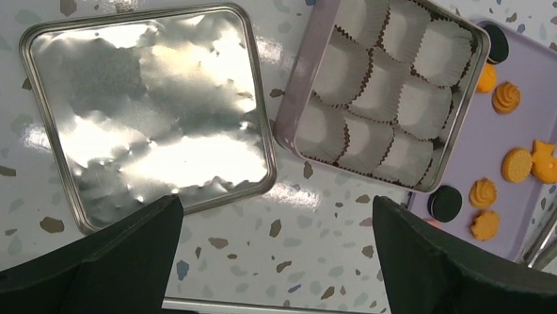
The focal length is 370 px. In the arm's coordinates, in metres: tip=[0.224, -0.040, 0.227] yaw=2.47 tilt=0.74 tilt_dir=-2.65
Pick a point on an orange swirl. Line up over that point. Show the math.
Orange swirl: pixel (506, 96)
Spot straight below the gripper: (206, 129)
Gap right in the image ≈ 0.372 m
Gap up in the image ≈ 0.027 m
Image right, in the arm's axes = (cos(yaw), sin(yaw)) = (cos(2.47), sin(2.47)) = (-0.783, 0.622)
Image up, in the arm's axes = (-sin(yaw), cos(yaw)) = (-0.622, -0.783)
Move = gap right × image right + gap up × image up = 0.372 × (-0.783, 0.622) + 0.027 × (-0.622, -0.783) = (-0.308, 0.210) m
New position = tip + move = (0.224, -0.040) + (-0.308, 0.210) = (-0.084, 0.170) m
Length of the move = √((-0.308)² + 0.210²) = 0.373 m
Lined up before moving (within 0.02 m)? 0.373 ≥ 0.02, so no
